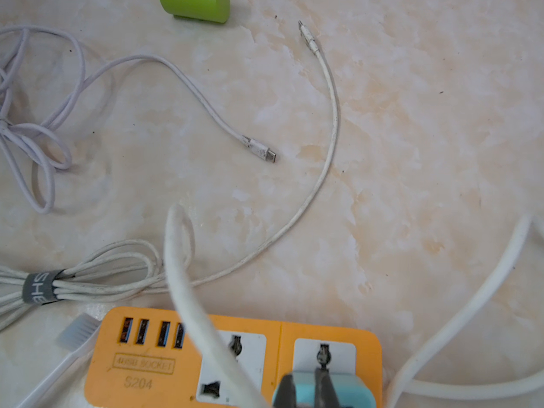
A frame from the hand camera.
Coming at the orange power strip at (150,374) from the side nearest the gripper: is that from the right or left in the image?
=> right
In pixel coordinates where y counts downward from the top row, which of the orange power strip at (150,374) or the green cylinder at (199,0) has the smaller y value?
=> the green cylinder
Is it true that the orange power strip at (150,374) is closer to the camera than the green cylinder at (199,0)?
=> yes
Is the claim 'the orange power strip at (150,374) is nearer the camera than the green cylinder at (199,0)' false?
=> no
